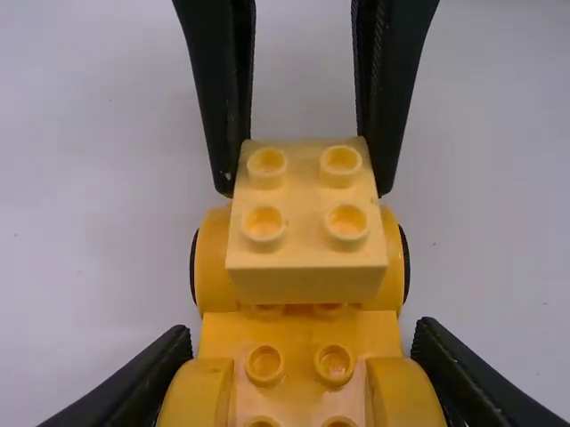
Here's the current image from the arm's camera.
**From where this photo was taken, how far away is pixel (186, 322) (inches)? Use a full sentence.**
The depth of pixel (186, 322) is 4.5 inches.

**am i right that pixel (14, 211) is further from camera than pixel (68, 300)
Reply YES or NO.**
YES

**Quick check: how far is pixel (455, 295) from pixel (186, 322) (inches)? Use a full sentence.**
The direct distance between pixel (455, 295) and pixel (186, 322) works out to 3.5 inches.

**does pixel (18, 151) sit closer to the lens than pixel (455, 295) does
Reply YES or NO.**
NO

**Report the depth value at pixel (391, 267). Use inches. Use a full sentence.**
From the lens, pixel (391, 267) is about 3.6 inches away.

